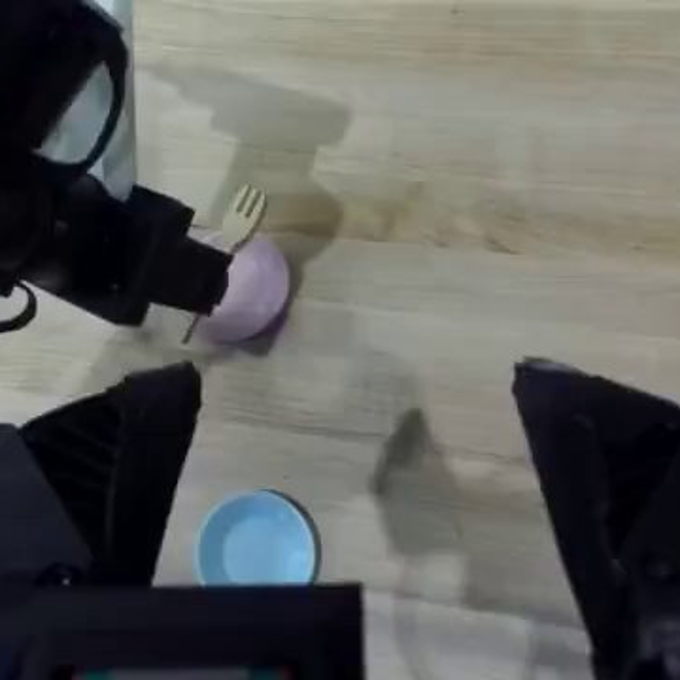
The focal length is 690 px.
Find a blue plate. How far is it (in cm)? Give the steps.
Position in the image: (257, 544)
Edge pixels: (199, 538), (314, 538)
Size in pixels = 314 − 199 = 115 px
Physical size ≈ 7.6 cm
Depth = focal length × physical size ÷ size in pixels = 690 × 7.6 ÷ 115 = 45.6 cm
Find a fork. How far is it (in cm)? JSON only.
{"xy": [250, 206], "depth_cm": 49.7}
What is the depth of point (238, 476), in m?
0.461
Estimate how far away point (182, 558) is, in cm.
45.7
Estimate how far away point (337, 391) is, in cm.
46.0
